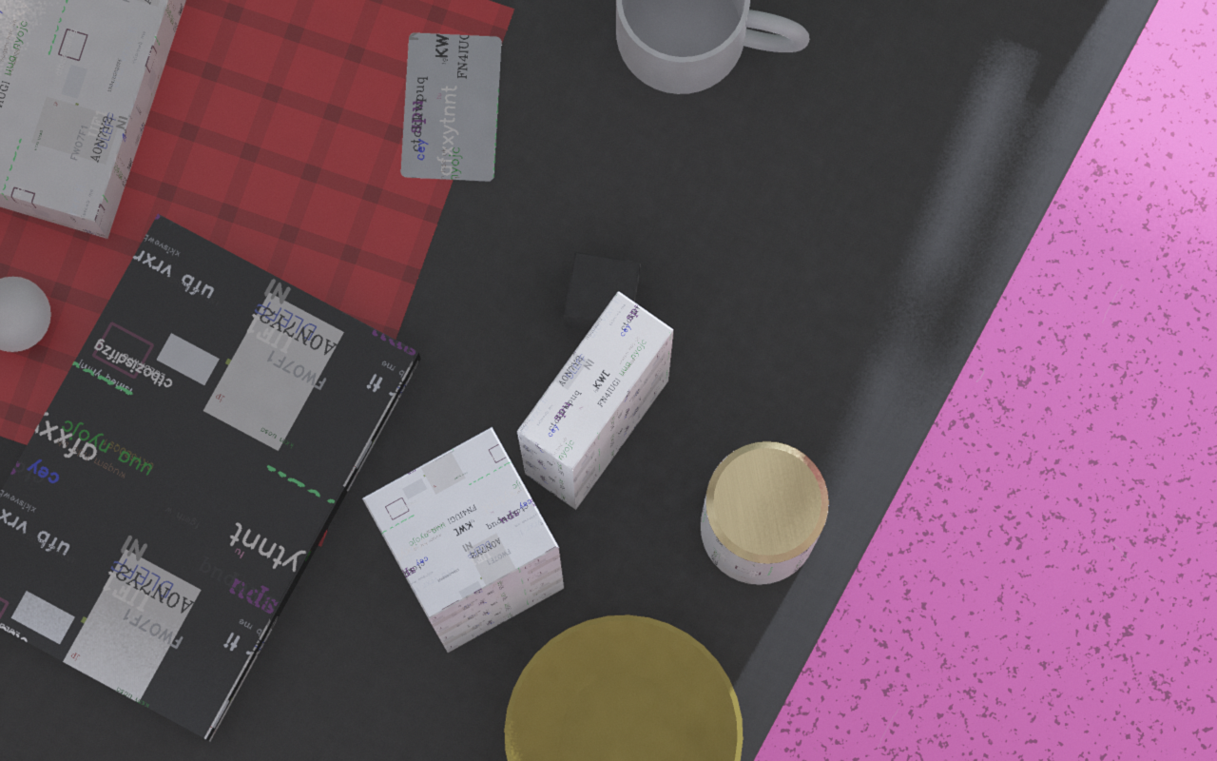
Depth estimate for the card seen at 451,107, please. [meters] No need to be exact. Just the number.
2.1

Give me the range from the camera to the can seen at 763,512. [meters] No need to be exact. Just the number.
1.9

For this image, determine the depth of the box seen at 596,400. [meters] No need to be exact. Just the number.
1.9

What's the depth to pixel 670,67? [meters] No need to be exact. Just the number.
2.0

Can you tell if the book seen at 189,474 is more than 1 meter away from the camera? (yes/no)
yes

How long would a straight line from the card seen at 451,107 to pixel 263,359 be? [meters] No need to be exact. Just the number.
0.2

